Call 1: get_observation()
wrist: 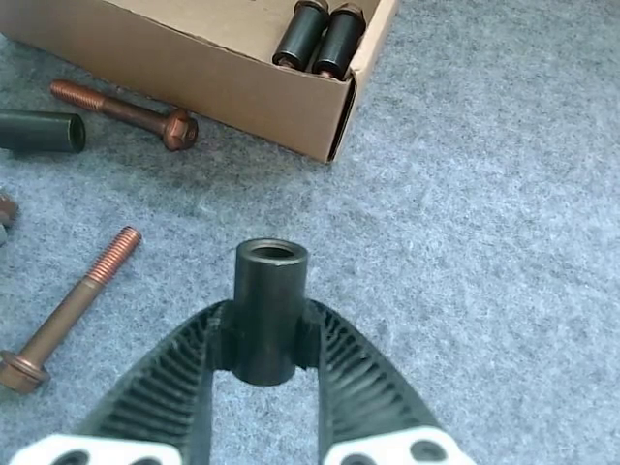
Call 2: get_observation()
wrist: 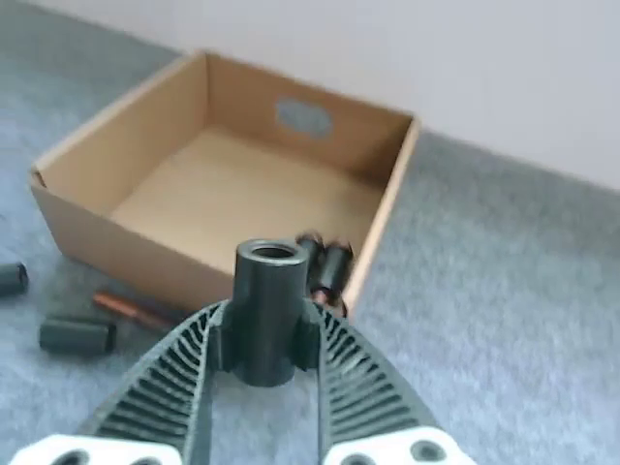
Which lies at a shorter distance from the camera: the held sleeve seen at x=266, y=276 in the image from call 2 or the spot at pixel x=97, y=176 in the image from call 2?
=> Of the held sleeve seen at x=266, y=276 in the image from call 2 and the spot at pixel x=97, y=176 in the image from call 2, nearest the camera position is the held sleeve seen at x=266, y=276 in the image from call 2.
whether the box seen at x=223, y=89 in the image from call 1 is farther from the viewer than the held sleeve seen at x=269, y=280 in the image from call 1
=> Yep.
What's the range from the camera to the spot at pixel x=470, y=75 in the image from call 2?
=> The spot at pixel x=470, y=75 in the image from call 2 lies at roughly 0.401 meters from the camera.
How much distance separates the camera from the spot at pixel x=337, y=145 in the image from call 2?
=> The spot at pixel x=337, y=145 in the image from call 2 lies at roughly 0.374 meters from the camera.
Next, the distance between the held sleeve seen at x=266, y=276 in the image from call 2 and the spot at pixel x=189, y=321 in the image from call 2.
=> Going straight from the held sleeve seen at x=266, y=276 in the image from call 2 to the spot at pixel x=189, y=321 in the image from call 2 covers 0.024 meters.
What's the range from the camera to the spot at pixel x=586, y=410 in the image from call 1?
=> The depth at the spot at pixel x=586, y=410 in the image from call 1 is 0.193 meters.
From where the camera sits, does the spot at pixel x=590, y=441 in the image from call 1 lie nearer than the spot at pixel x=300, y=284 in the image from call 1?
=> Nope.
